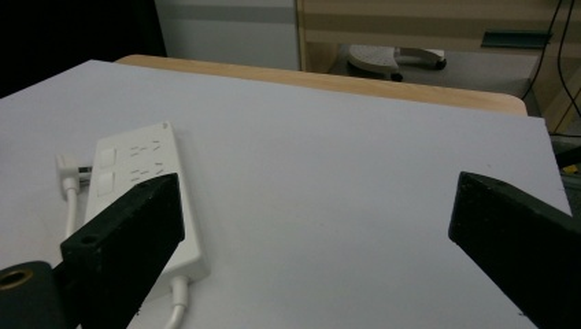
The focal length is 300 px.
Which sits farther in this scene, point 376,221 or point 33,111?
point 33,111

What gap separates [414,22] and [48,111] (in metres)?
1.30

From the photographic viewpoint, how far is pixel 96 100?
480mm

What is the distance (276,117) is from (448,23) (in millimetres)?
1160

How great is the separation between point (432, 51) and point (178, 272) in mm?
1994

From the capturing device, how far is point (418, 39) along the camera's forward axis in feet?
4.18

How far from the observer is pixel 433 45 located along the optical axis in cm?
126.4

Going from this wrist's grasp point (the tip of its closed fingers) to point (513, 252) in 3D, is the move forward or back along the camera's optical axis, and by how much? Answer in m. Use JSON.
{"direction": "back", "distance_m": 0.038}

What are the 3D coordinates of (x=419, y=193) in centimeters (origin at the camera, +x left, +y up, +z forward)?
(-11.9, -2.6, 27.0)

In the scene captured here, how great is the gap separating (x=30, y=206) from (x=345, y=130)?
1.132ft

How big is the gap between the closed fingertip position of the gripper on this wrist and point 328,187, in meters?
0.18

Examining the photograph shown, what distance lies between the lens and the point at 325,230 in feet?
0.81

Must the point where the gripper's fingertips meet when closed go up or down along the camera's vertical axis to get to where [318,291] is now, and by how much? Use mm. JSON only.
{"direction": "down", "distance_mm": 80}

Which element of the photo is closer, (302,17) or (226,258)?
(226,258)

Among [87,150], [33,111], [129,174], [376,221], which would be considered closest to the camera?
[376,221]

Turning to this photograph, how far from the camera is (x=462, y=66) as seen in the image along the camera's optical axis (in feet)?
5.97

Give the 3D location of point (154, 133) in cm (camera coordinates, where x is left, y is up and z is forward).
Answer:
(15.5, 3.6, 34.0)

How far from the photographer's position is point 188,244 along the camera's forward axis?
21.8 cm

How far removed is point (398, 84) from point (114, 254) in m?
0.47

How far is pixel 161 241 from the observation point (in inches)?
3.23

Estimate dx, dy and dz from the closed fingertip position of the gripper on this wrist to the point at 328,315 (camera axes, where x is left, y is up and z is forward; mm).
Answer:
(-17, -91, 82)

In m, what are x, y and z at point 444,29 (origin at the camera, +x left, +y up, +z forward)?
(-0.639, 0.559, 1.213)

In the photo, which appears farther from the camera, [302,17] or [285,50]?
[285,50]

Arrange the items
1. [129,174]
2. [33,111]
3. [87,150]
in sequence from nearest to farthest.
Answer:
[129,174], [87,150], [33,111]

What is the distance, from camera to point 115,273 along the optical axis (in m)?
0.06

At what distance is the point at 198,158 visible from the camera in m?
0.34

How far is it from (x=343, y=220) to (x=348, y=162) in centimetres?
7.8
